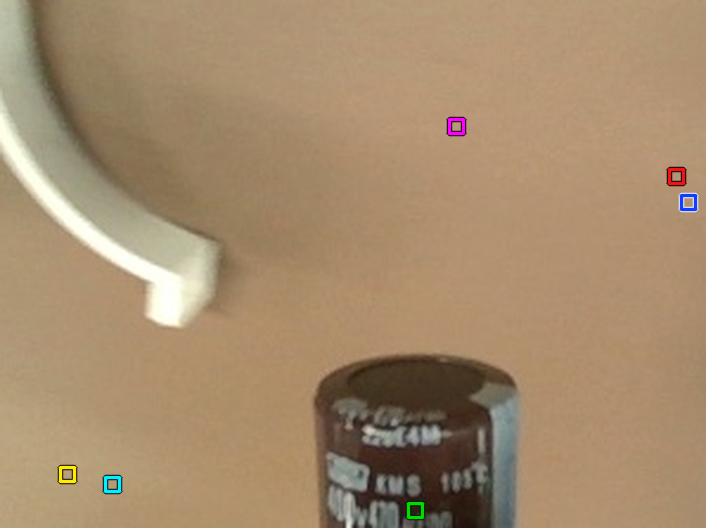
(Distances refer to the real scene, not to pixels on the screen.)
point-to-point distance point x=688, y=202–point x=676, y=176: 1.0cm
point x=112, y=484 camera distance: 40.5cm
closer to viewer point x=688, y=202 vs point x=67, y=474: point x=688, y=202
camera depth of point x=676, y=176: 28.0cm
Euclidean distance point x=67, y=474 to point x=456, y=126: 23.5cm
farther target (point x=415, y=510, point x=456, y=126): point x=456, y=126
